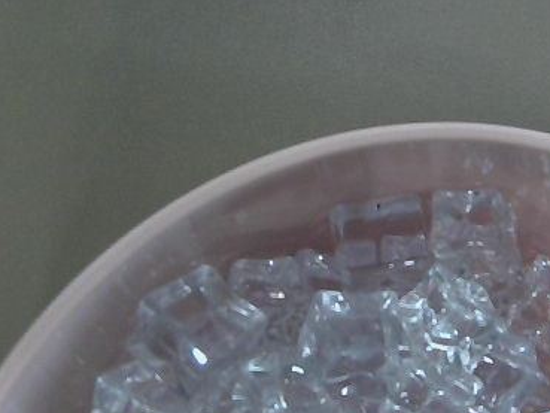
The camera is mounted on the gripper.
Relative to the camera, the surface at (257,87) sits at a depth of 236 millimeters.
Measured in 3D, the distance from the surface at (257,87) to the surface at (365,310) is 92 millimeters.
The surface at (419,237) appears at a camera distance of 180 millimeters.
Of the two, the surface at (251,307) and the surface at (538,49), the one nearest the camera is the surface at (251,307).
From the lens, the surface at (546,213) is about 166 millimeters away.
In camera coordinates, the surface at (365,310) has a depth of 183 millimeters.
